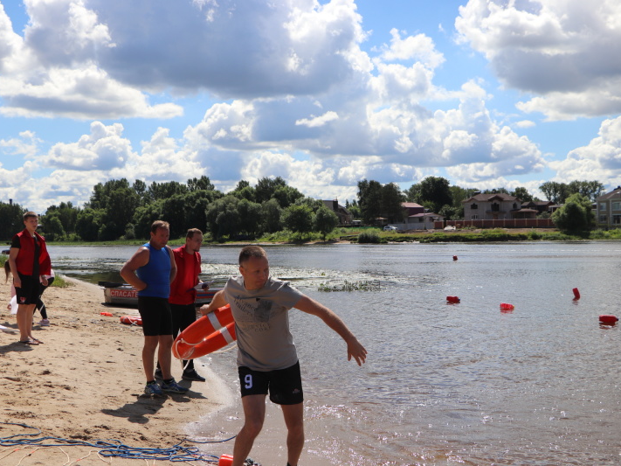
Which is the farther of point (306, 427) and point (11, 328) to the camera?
point (11, 328)

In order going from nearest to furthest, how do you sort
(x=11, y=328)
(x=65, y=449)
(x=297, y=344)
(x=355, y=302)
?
(x=65, y=449) < (x=11, y=328) < (x=297, y=344) < (x=355, y=302)

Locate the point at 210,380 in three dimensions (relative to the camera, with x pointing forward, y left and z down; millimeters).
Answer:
(9914, 1664, 2472)

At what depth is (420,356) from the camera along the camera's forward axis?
1273cm

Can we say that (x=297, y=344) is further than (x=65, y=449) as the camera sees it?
Yes

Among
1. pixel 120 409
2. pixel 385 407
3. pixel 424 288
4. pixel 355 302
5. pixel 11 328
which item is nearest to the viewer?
pixel 120 409

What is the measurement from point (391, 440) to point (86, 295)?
714 inches

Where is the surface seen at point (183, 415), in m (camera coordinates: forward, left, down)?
(7.49, 1.60, 2.31)

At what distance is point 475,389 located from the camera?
987cm

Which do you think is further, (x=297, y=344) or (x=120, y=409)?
(x=297, y=344)

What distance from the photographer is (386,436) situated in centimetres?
741

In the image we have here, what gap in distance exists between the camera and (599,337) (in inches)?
597

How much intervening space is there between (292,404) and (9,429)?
2884 millimetres

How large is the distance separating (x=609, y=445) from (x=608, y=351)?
690 centimetres

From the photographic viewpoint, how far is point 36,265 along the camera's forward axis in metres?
9.59

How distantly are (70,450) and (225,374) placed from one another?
5.29 metres

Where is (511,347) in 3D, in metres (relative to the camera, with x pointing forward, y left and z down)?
(13.79, -4.74, 2.70)

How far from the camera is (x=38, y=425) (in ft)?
19.6

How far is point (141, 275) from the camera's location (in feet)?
23.9

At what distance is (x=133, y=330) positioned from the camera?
14067 millimetres

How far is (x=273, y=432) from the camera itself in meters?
7.21

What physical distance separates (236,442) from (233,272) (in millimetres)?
36289

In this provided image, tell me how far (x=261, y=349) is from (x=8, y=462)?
229cm
